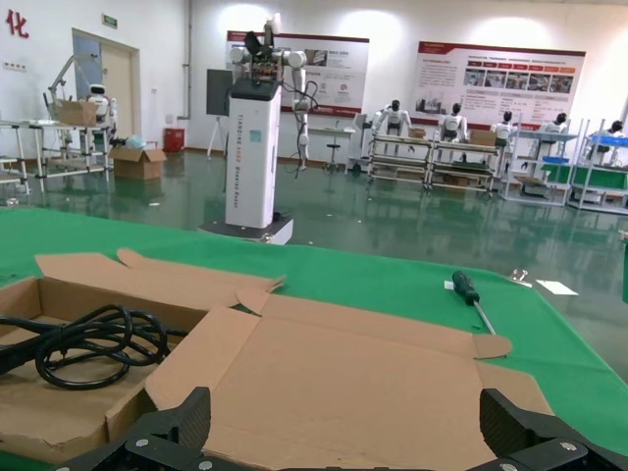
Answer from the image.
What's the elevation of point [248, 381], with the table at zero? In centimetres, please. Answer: 5.5 centimeters
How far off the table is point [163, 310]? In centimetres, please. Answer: 4.4 centimeters
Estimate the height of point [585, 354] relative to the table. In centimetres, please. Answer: 0.0 centimeters
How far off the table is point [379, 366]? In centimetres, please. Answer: 5.4 centimeters
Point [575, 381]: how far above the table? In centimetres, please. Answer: 0.0 centimeters
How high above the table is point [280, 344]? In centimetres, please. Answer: 5.5 centimeters
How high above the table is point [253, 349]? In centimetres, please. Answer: 5.6 centimeters
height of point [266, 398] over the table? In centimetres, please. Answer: 5.3 centimeters
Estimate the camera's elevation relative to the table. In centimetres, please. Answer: 28.1 centimeters
